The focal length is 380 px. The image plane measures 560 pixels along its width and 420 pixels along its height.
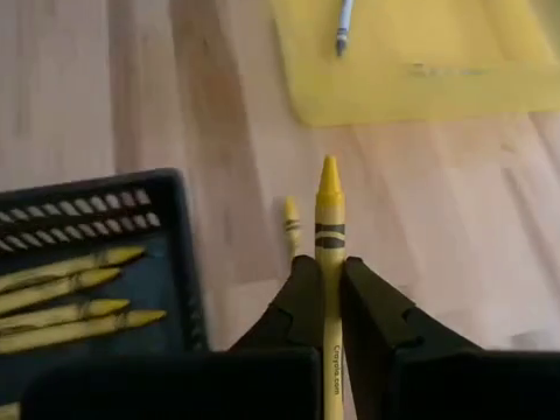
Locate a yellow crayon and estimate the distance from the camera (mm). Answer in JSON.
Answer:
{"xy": [329, 216], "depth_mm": 96}

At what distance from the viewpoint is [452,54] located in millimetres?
301

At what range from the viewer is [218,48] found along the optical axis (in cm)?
28.1

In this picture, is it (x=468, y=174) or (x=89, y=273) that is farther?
(x=468, y=174)

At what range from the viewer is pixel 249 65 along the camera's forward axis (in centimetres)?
27.8

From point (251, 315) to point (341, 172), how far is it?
0.362 feet

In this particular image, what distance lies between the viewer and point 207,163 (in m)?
0.25

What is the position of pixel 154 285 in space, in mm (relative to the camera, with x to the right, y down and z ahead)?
(-70, 42, 216)

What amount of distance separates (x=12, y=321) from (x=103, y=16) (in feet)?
0.70

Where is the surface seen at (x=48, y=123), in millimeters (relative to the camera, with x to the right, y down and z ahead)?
(-146, -55, 248)

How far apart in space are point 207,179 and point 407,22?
21.5 cm

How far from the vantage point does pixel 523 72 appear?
227 millimetres

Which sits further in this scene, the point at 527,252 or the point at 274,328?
the point at 527,252

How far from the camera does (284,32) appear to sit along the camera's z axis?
11.22 inches

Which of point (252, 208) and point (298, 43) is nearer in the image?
point (252, 208)

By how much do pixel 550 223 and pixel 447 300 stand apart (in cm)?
10.2

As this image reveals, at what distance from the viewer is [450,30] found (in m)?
0.31

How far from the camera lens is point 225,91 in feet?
0.88
